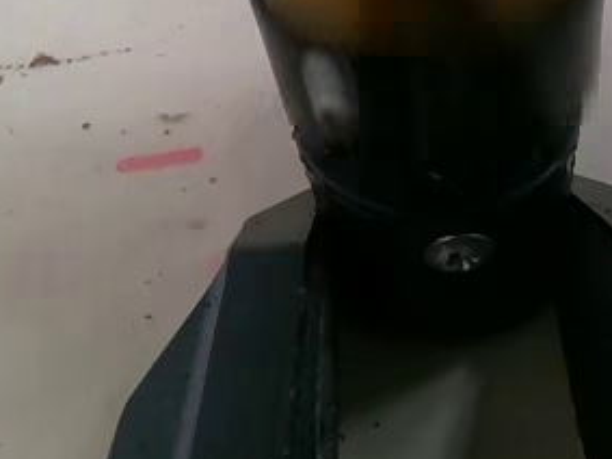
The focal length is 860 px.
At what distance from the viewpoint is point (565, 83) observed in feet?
0.23

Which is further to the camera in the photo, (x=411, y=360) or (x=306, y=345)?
(x=411, y=360)

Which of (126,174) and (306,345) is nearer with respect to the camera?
(306,345)

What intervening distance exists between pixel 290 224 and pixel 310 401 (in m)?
0.02

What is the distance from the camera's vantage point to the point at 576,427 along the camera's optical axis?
0.09 meters

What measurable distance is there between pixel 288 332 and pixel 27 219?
53 mm

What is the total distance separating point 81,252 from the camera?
4.09 inches

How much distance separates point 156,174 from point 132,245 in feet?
0.04

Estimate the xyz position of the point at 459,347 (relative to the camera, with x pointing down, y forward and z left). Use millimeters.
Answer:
(12, 92, -16)

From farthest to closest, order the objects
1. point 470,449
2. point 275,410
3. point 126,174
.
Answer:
point 126,174, point 470,449, point 275,410

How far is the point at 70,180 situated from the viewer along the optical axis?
0.11 metres

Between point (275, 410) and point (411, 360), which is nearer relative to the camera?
point (275, 410)

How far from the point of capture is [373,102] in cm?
6.8

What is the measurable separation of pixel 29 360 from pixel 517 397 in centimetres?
5.3

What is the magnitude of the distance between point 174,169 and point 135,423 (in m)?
0.05

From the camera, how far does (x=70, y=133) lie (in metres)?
0.11

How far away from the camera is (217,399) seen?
6.5cm

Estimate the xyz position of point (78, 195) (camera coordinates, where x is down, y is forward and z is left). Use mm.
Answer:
(-4, 108, 28)

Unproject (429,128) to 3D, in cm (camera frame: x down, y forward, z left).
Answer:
(-0.8, 6.8, -1.0)

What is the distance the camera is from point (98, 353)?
9.7 centimetres

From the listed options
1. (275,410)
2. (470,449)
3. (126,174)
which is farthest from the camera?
(126,174)

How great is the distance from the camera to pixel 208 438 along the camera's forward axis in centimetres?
6.3
